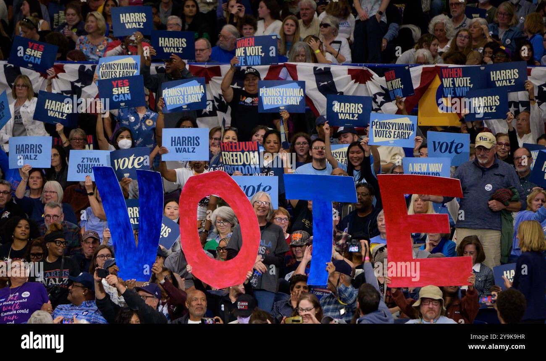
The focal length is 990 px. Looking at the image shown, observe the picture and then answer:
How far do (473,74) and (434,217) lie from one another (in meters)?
4.11

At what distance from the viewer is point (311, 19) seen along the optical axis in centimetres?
1337

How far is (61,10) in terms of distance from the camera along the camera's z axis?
48.0 ft

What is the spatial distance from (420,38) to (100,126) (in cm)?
440

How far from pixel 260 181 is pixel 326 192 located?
1770 millimetres

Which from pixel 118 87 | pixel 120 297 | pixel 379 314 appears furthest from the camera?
pixel 118 87

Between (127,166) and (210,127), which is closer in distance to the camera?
(127,166)

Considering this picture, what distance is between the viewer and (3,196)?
36.2 ft

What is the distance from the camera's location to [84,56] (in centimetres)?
1292

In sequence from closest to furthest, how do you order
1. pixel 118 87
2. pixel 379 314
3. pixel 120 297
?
pixel 379 314 < pixel 120 297 < pixel 118 87

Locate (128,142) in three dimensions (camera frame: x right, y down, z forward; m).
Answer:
(-1.66, -0.44, 11.36)

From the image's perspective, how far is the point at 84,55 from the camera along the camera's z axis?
42.5ft

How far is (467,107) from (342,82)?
5.37 feet

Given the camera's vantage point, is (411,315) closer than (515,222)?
Yes

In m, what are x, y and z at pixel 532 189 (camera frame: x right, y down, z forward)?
(2.82, 0.10, 10.74)

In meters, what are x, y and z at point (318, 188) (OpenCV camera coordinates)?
(0.40, 0.07, 8.58)

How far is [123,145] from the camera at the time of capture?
11344mm

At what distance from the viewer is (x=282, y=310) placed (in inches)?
357

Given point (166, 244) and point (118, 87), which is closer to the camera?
point (166, 244)

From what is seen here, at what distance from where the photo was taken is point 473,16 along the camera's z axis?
14.0 m

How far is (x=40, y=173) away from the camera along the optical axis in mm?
11438

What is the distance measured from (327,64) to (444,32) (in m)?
1.87

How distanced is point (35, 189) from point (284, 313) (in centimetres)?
386
